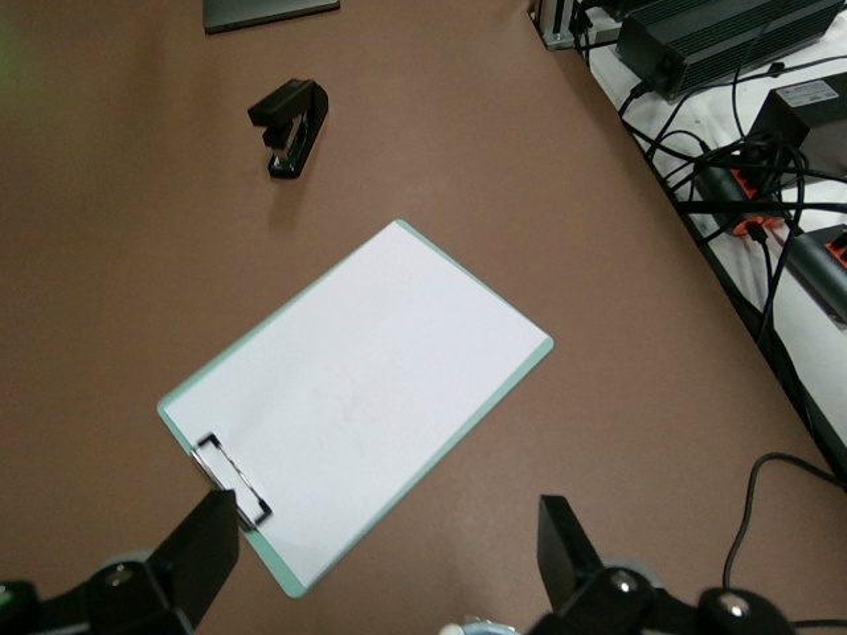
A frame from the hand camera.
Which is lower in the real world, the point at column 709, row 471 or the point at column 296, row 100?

point at column 709, row 471

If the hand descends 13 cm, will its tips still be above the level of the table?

yes

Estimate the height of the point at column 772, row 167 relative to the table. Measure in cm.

5.1

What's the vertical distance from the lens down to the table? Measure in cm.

43.1

